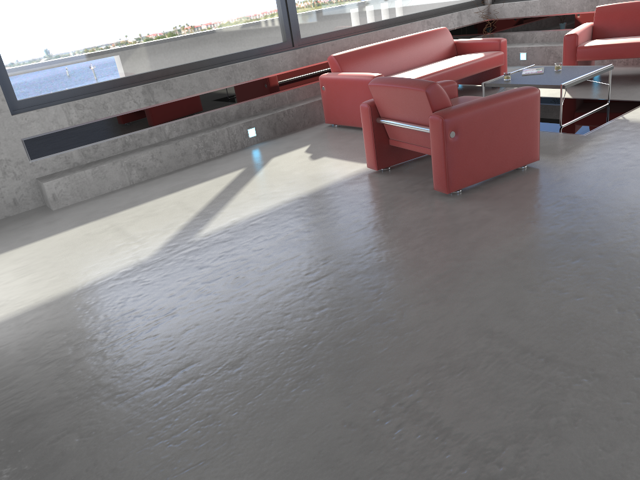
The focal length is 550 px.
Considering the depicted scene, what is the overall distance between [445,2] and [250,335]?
26.6 feet

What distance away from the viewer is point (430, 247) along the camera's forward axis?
3.65m

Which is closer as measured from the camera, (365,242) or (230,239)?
(365,242)

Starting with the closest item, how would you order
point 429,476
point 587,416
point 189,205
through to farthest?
point 429,476 → point 587,416 → point 189,205

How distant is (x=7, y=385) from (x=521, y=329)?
266cm

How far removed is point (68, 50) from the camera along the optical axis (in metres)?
5.90

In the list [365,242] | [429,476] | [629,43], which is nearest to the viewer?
[429,476]

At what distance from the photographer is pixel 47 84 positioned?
19.2ft

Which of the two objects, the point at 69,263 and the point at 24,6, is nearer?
the point at 69,263

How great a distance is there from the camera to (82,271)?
4164mm

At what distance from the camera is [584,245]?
3.36 m

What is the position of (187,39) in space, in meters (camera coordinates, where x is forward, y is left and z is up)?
(6.68, 1.59, 2.41)

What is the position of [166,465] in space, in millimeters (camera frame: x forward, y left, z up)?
(2238, 620, -910)

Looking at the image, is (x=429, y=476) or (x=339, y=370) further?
(x=339, y=370)

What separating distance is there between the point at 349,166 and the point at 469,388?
3.48m

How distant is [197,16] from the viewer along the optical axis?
6.68 meters

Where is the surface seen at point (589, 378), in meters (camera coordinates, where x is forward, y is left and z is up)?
(2.32, -1.13, -0.58)

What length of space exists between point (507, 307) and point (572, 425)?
86 cm

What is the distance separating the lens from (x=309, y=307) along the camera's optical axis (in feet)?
10.5

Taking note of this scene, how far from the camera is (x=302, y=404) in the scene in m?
2.45

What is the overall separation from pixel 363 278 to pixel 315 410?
116 centimetres

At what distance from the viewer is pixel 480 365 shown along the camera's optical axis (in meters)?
2.50

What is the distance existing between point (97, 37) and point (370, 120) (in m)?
3.27
